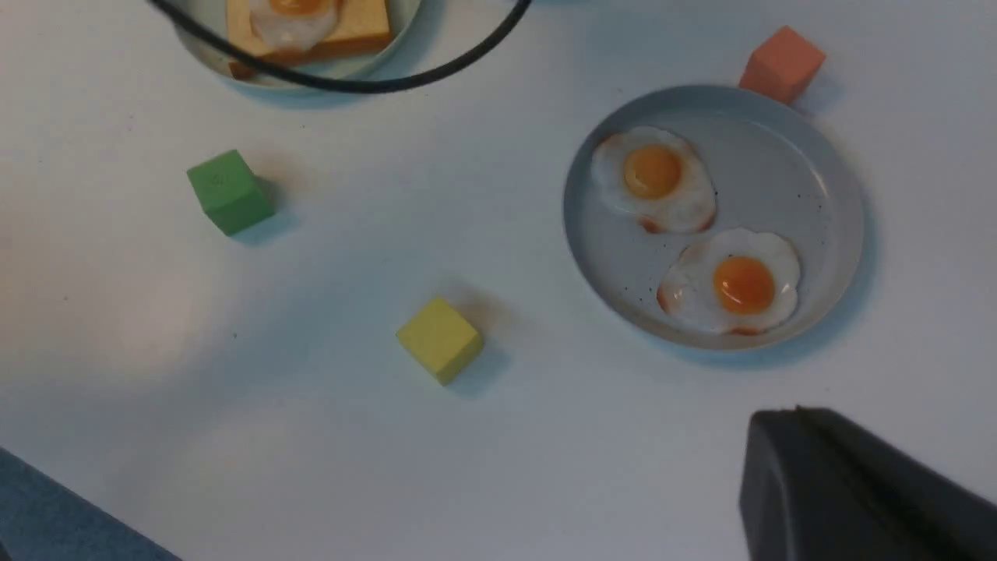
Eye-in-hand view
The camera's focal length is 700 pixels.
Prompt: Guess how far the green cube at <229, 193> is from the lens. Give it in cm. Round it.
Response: 43 centimetres

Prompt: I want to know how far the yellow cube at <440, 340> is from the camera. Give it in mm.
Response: 405 millimetres

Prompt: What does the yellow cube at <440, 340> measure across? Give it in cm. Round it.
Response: 4 centimetres

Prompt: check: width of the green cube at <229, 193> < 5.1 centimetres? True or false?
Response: True

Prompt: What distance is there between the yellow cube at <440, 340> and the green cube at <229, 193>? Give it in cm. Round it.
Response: 16 centimetres

